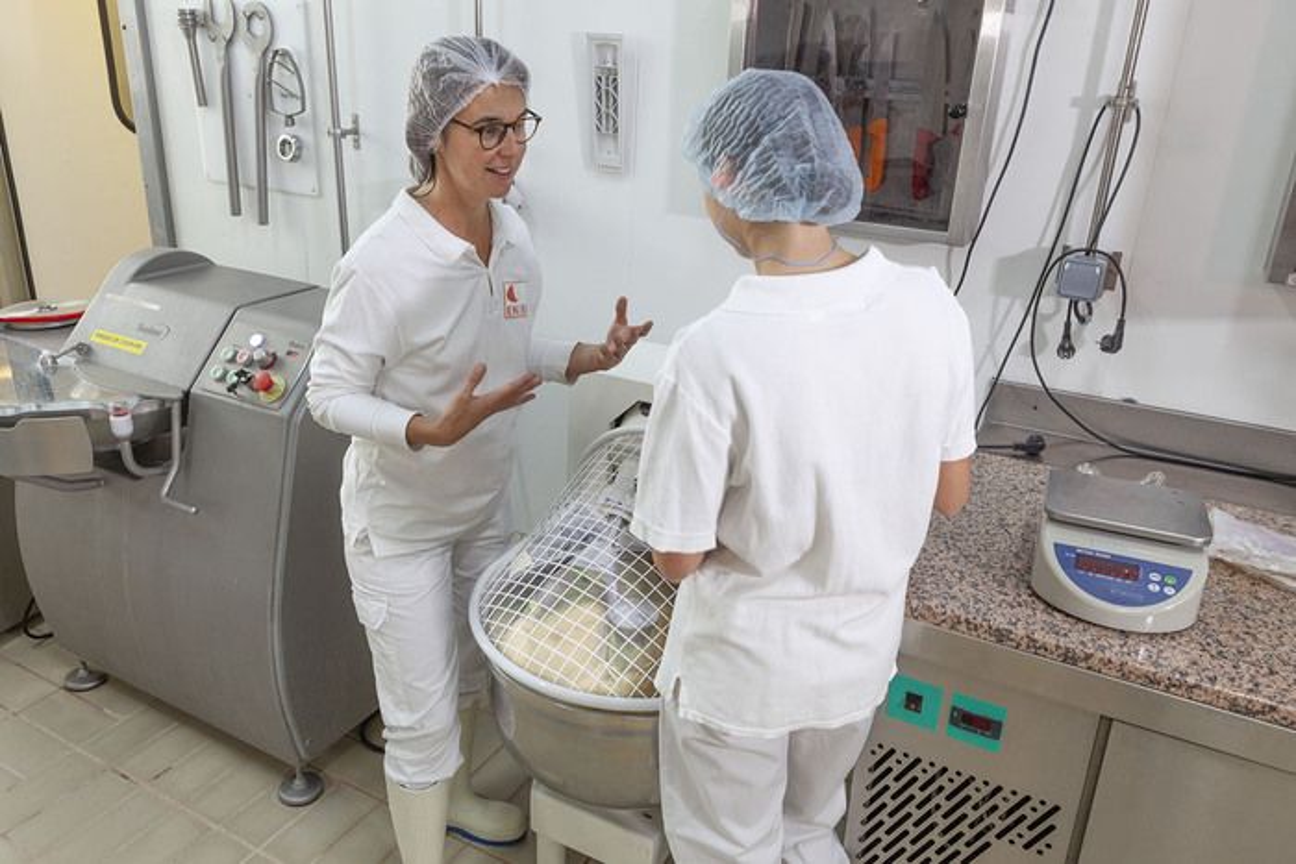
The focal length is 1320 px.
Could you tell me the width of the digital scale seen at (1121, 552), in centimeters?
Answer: 24.5 cm wide.
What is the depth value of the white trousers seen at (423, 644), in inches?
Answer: The camera is 103.5 in from the white trousers seen at (423, 644).
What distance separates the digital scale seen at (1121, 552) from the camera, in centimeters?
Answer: I'd estimate 219.2 cm.
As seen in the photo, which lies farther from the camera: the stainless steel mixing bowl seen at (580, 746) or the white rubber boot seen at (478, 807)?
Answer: That's the white rubber boot.
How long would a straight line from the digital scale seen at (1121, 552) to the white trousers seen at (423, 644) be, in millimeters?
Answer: Looks like 1330 mm.
